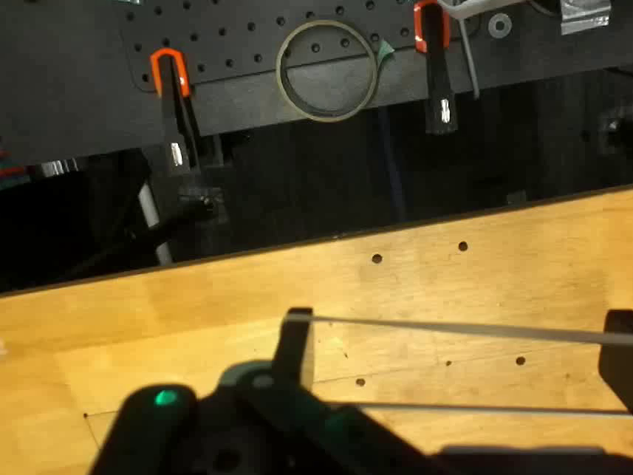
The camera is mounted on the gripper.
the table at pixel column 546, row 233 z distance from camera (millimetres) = 517
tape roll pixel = column 368, row 66
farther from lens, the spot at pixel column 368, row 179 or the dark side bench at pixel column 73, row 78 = spot at pixel column 368, row 179
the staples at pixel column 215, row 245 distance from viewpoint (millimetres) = No staples visible.
